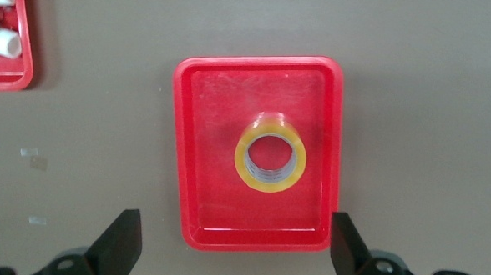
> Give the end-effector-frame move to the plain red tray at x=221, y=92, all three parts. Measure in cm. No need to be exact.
5 centimetres left, 3 centimetres up and 38 centimetres forward
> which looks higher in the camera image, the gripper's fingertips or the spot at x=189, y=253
The gripper's fingertips
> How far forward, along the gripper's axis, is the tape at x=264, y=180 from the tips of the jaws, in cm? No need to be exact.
~34 centimetres
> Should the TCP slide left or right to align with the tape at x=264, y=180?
Right
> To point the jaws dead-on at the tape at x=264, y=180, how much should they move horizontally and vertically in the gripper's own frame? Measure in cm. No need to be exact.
2 centimetres right and 11 centimetres down
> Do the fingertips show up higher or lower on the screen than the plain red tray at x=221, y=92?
Lower
